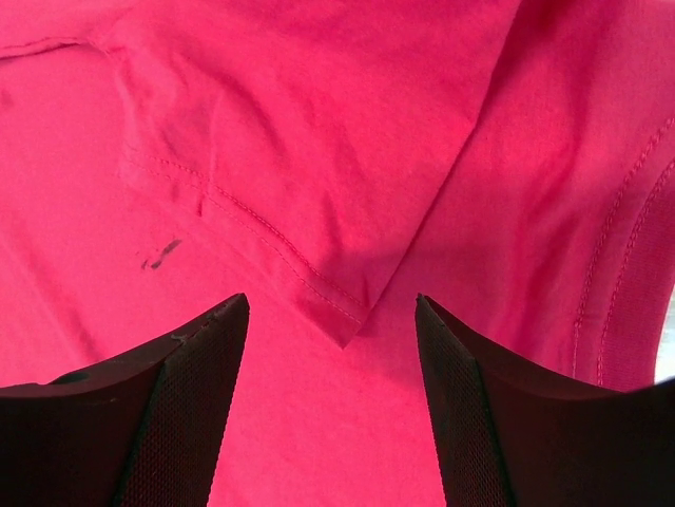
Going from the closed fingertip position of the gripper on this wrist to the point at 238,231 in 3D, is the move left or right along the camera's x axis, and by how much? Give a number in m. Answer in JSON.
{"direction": "left", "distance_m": 0.047}

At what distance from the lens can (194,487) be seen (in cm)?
9.9

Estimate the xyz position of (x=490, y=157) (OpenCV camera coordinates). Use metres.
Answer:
(0.053, -0.034, 0.151)

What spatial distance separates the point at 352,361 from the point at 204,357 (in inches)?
3.91

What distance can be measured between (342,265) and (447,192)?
0.055m

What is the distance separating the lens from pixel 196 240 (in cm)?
21.4

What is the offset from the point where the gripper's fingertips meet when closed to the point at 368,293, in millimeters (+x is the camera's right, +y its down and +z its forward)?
(15, 0, 33)

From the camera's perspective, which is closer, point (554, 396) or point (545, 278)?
point (554, 396)

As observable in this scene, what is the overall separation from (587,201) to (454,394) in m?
0.088

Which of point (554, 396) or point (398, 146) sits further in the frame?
point (398, 146)

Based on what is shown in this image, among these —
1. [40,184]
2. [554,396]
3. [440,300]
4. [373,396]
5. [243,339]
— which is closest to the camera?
[554,396]

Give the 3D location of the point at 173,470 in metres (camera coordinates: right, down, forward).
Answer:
(-0.037, 0.047, 0.088)

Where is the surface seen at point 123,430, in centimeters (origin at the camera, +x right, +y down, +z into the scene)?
(-3.7, 3.0, 6.8)

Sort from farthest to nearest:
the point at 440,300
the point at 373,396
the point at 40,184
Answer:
the point at 40,184
the point at 373,396
the point at 440,300

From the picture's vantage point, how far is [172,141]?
7.78 inches

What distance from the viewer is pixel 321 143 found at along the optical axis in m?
0.176

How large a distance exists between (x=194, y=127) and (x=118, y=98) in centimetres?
5.8

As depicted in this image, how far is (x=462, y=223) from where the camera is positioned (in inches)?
6.34

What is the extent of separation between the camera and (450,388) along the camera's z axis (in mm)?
101

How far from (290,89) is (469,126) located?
0.252 ft

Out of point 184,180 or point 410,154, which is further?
point 184,180

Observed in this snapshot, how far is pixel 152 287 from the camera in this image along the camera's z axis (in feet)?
0.768

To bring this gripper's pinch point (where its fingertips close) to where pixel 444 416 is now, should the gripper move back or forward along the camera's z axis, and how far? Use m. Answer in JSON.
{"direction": "back", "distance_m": 0.042}

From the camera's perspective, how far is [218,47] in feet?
0.592

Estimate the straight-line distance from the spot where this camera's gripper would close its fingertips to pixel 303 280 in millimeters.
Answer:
44

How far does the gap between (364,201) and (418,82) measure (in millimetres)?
50

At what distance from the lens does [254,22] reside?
0.172 metres
